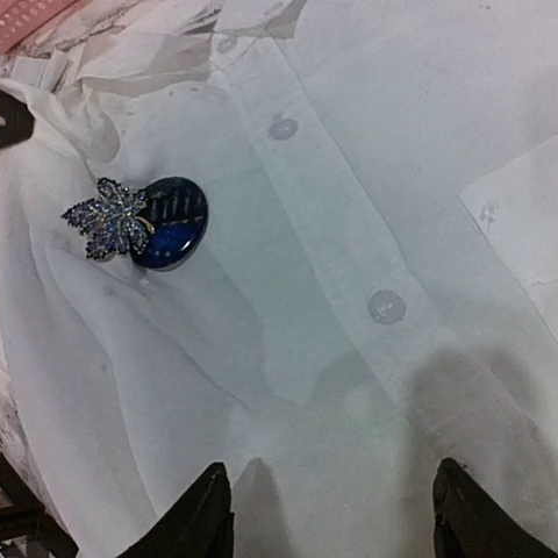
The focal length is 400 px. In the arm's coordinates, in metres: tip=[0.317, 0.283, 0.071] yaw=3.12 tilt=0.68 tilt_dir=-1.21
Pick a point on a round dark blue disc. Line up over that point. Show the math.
Round dark blue disc: pixel (177, 209)
Spot straight below the gripper: (359, 453)
Gap right in the picture ≈ -0.077 m
Gap up in the picture ≈ 0.096 m
Picture right, in the arm's axes = (cos(yaw), sin(yaw)) = (cos(3.12), sin(3.12)) = (-1.000, 0.022)
Picture up, in the arm's axes = (-sin(yaw), cos(yaw)) = (-0.022, -1.000)
Move = gap right × picture right + gap up × picture up = -0.077 × (-1.000, 0.022) + 0.096 × (-0.022, -1.000) = (0.075, -0.098) m
New position = tip + move = (0.317, 0.283) + (0.075, -0.098) = (0.392, 0.185) m
Length of the move = √(0.075² + (-0.098)²) = 0.123 m
Lined up already (within 0.02 m)? 0.123 ≥ 0.02, so no
